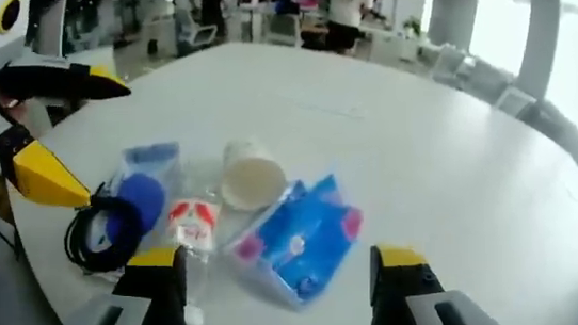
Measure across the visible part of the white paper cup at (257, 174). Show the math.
Real span: about 6.6 cm
Endpoints: (223, 174), (284, 174)
Apparent span = 284 - 223 = 61 px
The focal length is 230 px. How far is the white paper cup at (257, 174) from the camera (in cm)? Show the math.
Distance = focal length * real span / apparent span = 230 * 6.6 / 61 = 24.9 cm
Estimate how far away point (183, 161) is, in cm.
33.0
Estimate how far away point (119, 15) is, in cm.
355.2
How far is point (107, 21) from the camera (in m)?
3.330
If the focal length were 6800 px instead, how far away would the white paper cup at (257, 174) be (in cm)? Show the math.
Distance = focal length * real span / apparent span = 6800 * 6.6 / 61 = 735.7 cm
